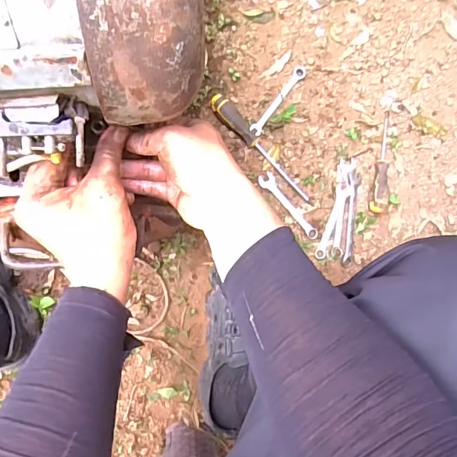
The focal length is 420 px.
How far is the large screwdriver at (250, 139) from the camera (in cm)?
75.5
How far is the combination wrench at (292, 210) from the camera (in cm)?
76.9
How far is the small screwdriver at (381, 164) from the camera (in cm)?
78.1
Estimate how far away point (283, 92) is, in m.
0.763
